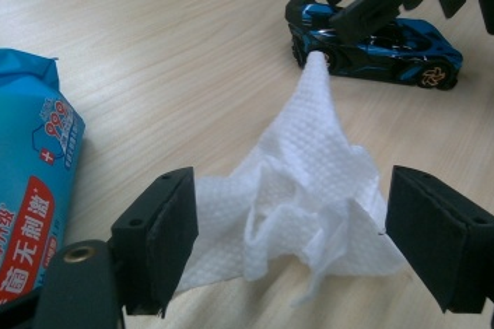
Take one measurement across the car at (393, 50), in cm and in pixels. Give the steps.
Actual size ≈ 13.5 cm
Endpoints: (288, 27), (461, 65)
Apparent size = √((461 − 288)² + (65 − 27)²) = 177 px
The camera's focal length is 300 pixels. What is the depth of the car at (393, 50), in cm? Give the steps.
Distance = focal length × actual size ÷ apparent size = 300 × 13.5 ÷ 177 = 22.9 cm
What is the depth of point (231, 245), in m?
0.125
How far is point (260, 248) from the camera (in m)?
0.115
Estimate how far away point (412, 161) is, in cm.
19.2
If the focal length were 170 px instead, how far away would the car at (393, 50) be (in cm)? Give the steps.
Distance = focal length × actual size ÷ apparent size = 170 × 13.5 ÷ 177 = 13.0 cm
